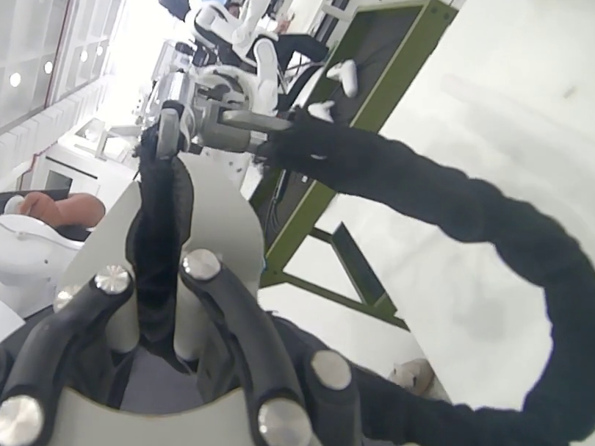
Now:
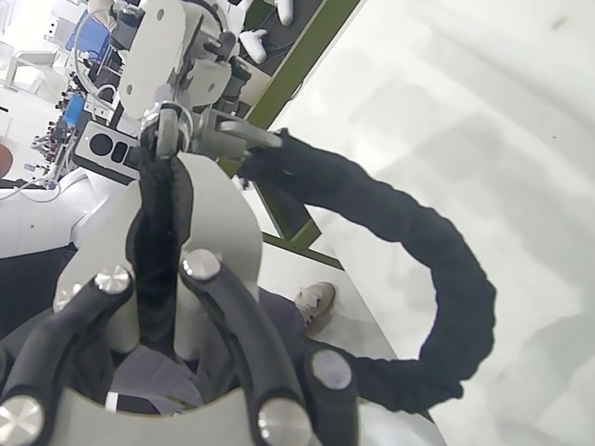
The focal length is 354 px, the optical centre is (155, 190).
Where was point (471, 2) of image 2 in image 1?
[500, 77]
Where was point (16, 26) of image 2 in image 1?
[108, 103]
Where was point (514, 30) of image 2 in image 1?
[534, 100]
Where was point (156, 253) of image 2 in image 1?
moved
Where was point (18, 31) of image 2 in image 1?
[109, 108]
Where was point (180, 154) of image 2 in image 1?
moved
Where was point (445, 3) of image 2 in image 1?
[479, 78]
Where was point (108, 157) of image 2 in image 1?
hidden
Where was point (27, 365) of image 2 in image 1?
on the gripper
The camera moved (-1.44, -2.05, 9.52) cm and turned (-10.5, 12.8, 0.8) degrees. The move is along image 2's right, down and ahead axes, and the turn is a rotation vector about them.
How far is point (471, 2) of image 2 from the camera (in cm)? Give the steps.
In image 1: (500, 77)
Lens distortion: too large to triangulate
Depth by eye ≈ 32.9 cm
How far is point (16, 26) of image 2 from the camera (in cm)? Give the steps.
In image 1: (108, 103)
Lens distortion: small
Corrected for the turn = (108, 103) rotated by (10.5, -12.8, -0.8) degrees = (15, 23)
Shift in y = 23 − 26 = -3 px, too small to triangulate
Depth by eye ≈ 610.4 cm
